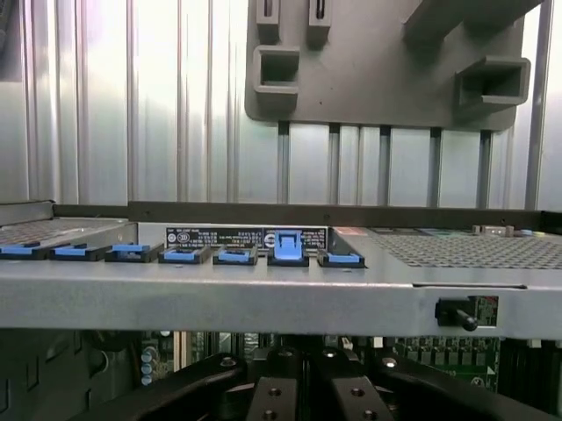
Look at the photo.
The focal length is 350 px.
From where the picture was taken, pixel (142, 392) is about 8.3 cm away.
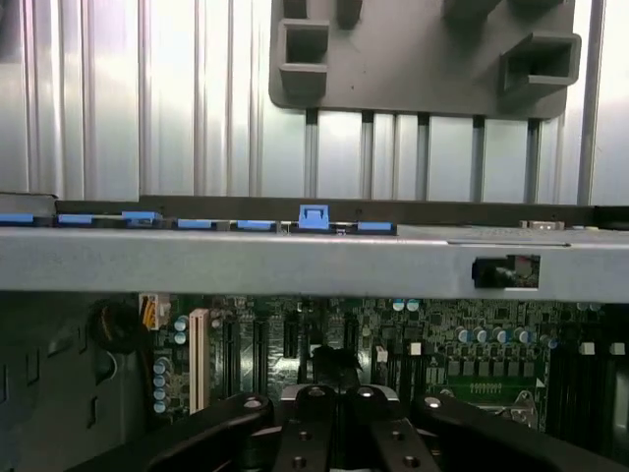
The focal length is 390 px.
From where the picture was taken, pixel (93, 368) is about 20.7 cm away.
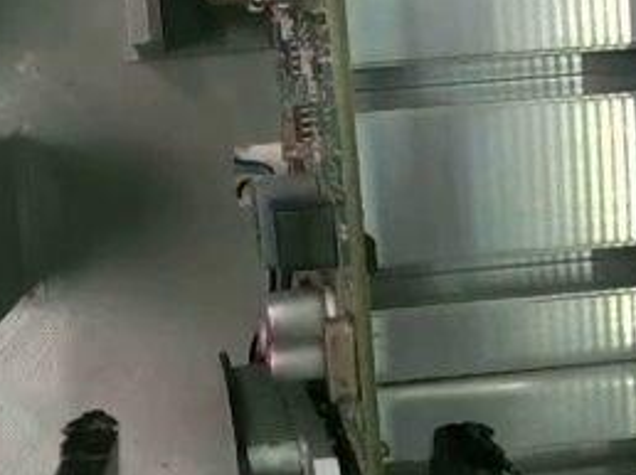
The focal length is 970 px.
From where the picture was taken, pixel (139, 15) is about 14.8 cm away.
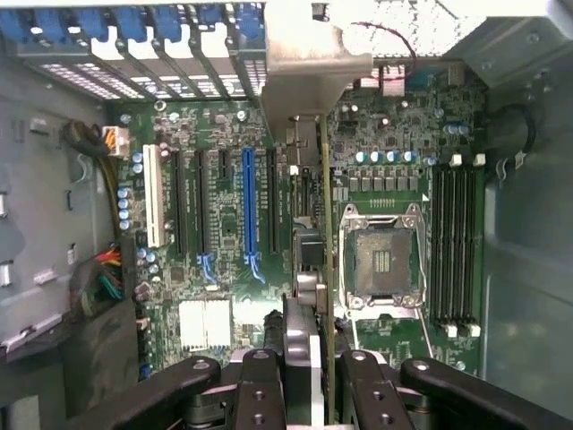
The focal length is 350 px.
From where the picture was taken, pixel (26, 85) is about 21.0 cm away.
